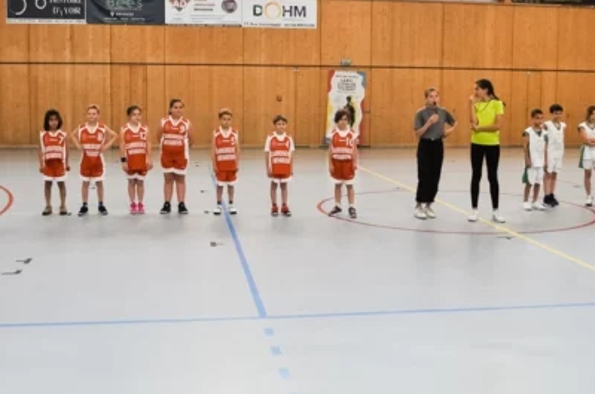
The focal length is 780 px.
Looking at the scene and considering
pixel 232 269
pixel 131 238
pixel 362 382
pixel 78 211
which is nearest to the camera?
pixel 362 382

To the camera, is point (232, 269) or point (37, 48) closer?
point (232, 269)

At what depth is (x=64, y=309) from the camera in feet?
19.9

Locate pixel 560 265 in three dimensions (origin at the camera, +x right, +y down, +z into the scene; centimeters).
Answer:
(258, 67, 765)

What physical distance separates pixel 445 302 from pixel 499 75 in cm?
1882

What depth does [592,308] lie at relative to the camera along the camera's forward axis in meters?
6.08

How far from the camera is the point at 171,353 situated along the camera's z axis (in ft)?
16.5

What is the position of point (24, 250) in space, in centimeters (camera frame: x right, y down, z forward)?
(-290, 57, 837)

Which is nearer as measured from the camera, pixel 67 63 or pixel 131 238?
pixel 131 238

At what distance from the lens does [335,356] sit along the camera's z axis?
498cm

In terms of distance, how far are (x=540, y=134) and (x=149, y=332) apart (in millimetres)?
7649

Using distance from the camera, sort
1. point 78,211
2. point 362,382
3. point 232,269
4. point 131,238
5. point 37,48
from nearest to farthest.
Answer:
point 362,382 < point 232,269 < point 131,238 < point 78,211 < point 37,48

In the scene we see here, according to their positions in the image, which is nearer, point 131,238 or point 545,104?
point 131,238

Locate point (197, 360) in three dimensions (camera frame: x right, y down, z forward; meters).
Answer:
(-0.62, 1.01, 4.88)

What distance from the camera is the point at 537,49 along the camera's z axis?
23877 mm

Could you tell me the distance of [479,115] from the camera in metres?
10.0

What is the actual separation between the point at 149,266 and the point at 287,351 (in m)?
2.90

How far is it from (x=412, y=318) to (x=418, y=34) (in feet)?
61.1

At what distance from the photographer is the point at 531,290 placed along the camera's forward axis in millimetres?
6645

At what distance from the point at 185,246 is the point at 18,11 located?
15472 millimetres

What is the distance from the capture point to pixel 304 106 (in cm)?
2311

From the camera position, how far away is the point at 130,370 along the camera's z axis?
4.70 m

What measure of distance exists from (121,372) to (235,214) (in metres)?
6.17
